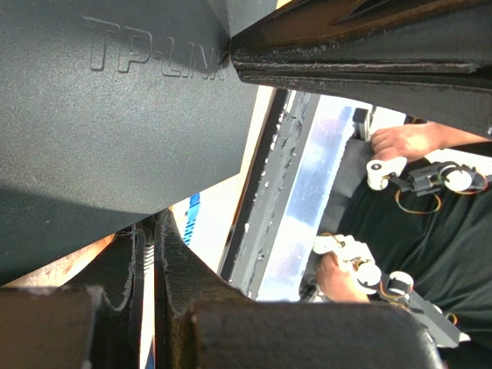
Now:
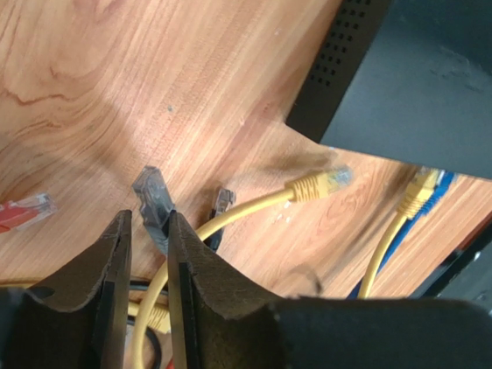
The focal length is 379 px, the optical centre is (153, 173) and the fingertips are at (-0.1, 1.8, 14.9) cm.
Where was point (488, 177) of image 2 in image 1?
[235, 173]
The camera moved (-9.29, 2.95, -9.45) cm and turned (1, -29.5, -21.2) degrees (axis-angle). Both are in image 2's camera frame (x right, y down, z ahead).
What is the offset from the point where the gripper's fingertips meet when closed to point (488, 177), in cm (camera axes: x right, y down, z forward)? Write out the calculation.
Same point in image 1: (235, 173)
Lens distortion: small
Corrected for the turn = (235, 173) rotated by (-1, 29.5, 21.2) degrees = (475, 263)
Shift in y = 263 − 177 = 86 px
Pixels from centre = 263 − 173 = 90 px
Depth = (focal length × move down − pixels from centre × move ahead) ÷ shift = (379 × 2.95 − 90 × (-9.45)) ÷ 86 = (1118.05 − (-850.5)) ÷ 86 = 1968.55 ÷ 86 = 22.9 cm
Right of the camera ≈ 20.5 cm
Down from the camera ≈ 0.3 cm
Offset = (right, down, depth) − fingertips = (20.5, 0.3, 22.9) − (-0.1, 1.8, 14.9) = (20.6, -1.5, 8.0) cm
If I closed now, would that point be between the fingertips? no
